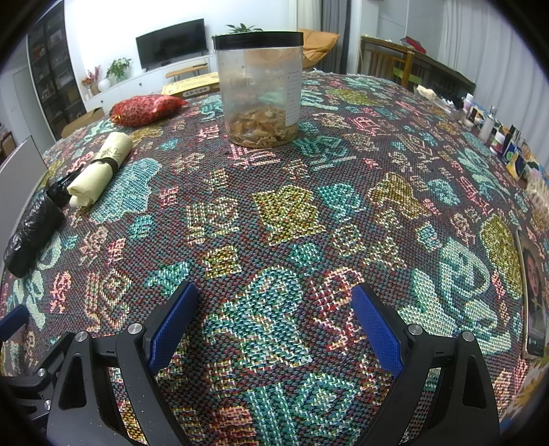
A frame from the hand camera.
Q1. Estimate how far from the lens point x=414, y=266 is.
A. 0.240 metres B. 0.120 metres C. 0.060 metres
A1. B

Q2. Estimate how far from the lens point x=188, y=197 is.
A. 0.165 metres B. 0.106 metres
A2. A

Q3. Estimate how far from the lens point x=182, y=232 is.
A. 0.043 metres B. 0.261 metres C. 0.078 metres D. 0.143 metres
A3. D

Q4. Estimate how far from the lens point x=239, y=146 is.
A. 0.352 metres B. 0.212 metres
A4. B

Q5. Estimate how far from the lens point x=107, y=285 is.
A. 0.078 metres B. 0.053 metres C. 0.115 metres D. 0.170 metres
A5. C

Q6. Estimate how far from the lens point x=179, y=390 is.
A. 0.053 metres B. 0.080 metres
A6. B

